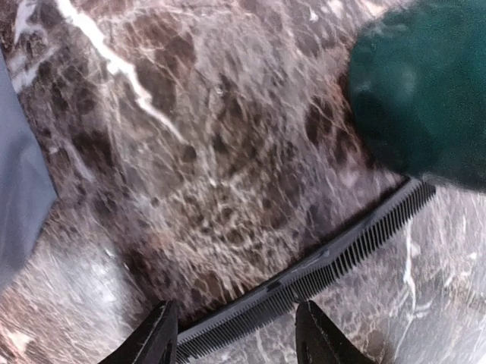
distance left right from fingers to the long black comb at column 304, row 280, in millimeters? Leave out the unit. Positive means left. -30
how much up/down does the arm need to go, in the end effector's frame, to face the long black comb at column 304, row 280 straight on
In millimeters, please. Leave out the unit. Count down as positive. -2
